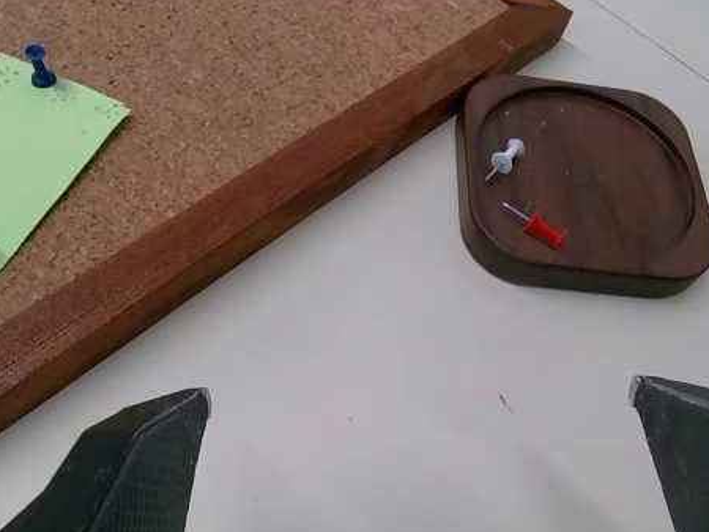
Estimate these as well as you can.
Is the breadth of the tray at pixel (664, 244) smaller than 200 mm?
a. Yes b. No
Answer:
a. Yes
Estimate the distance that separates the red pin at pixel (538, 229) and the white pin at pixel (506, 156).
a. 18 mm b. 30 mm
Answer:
b. 30 mm
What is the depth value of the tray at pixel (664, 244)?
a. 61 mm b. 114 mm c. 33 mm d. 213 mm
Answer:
d. 213 mm
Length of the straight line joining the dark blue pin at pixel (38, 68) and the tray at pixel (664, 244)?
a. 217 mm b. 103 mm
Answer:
a. 217 mm
